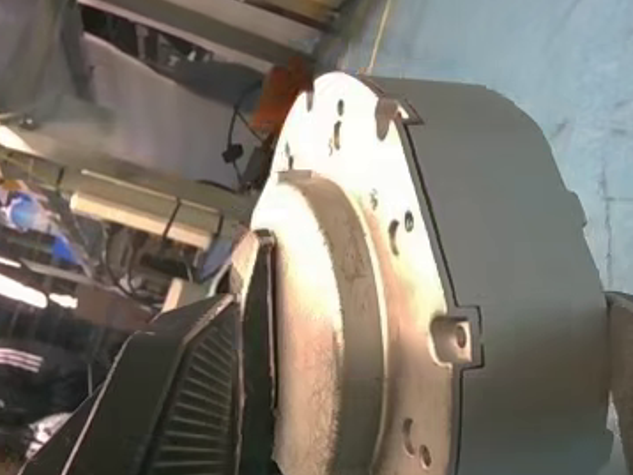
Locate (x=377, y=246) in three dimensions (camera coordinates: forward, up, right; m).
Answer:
(0.105, -0.001, 0.009)

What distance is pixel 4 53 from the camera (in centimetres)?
90.3

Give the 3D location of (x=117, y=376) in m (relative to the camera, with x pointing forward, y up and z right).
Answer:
(0.076, -0.015, -0.021)

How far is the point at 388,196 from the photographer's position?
10.3cm

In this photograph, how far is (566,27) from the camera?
1.011 feet

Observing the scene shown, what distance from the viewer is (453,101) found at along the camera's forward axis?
0.369ft

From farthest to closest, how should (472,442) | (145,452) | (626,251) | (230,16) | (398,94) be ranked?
1. (230,16)
2. (626,251)
3. (398,94)
4. (472,442)
5. (145,452)

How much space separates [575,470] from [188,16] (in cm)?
108.3

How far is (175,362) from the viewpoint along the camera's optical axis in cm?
7.7

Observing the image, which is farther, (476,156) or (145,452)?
(476,156)

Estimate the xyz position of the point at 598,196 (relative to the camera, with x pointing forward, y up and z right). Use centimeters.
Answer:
(24.2, 1.4, 9.9)

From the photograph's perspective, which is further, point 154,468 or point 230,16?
point 230,16

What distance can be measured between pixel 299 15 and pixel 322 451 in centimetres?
96.3

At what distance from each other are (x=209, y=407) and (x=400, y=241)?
3.5 centimetres

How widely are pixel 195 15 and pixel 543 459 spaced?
107.4cm

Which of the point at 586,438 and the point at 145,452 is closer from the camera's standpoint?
the point at 145,452

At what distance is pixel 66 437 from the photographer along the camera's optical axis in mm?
70

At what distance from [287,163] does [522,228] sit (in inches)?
2.43

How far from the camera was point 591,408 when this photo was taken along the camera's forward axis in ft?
0.303

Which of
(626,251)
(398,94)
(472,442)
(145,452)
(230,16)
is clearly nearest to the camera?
(145,452)

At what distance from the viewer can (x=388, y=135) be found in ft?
0.344

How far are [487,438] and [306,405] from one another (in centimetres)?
3.5

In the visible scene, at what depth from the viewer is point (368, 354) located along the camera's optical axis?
10.0 cm
